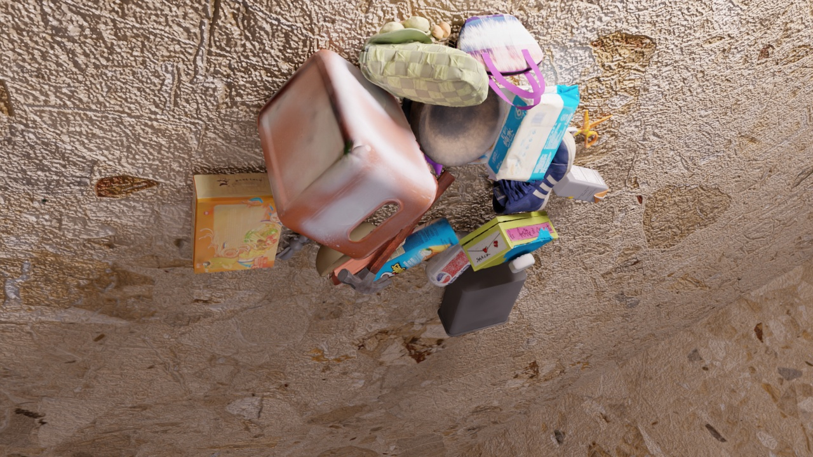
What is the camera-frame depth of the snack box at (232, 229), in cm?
102.1
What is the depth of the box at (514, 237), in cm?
132.4
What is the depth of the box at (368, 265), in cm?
120.2
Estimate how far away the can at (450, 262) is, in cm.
137.5
